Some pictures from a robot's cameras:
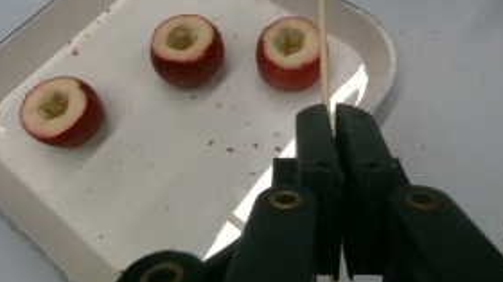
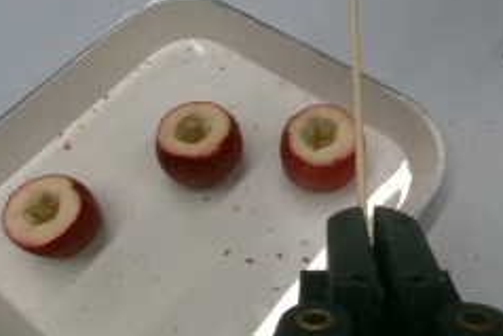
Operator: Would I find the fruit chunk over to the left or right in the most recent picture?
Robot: Left
